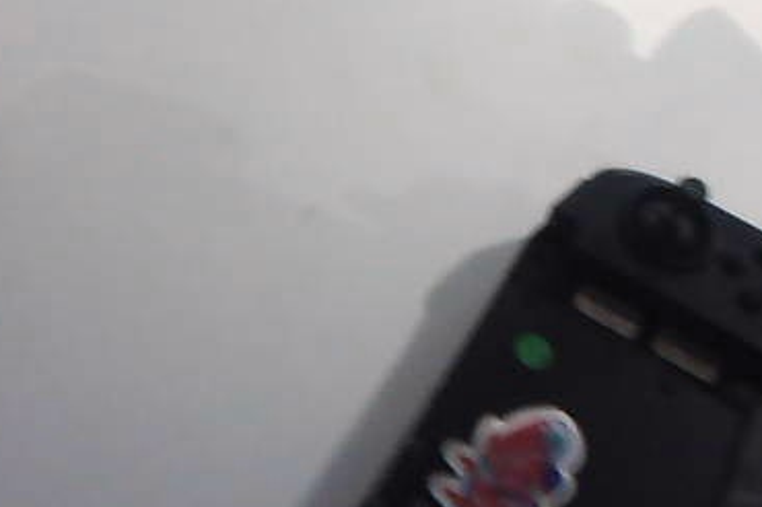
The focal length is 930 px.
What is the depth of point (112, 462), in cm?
23.5
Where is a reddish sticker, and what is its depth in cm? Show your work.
Position in the image: (507, 489)
Edge pixels: (451, 469), (563, 502)
Span in pixels = sqrt((563 - 451)^2 + (502 - 469)^2) = 117 px
Real span ≈ 3.0 cm
Distance from the camera = focal length * real span / span in pixels = 930 * 3.0 / 117 = 23.8 cm
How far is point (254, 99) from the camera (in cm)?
30.9
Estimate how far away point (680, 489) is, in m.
0.252
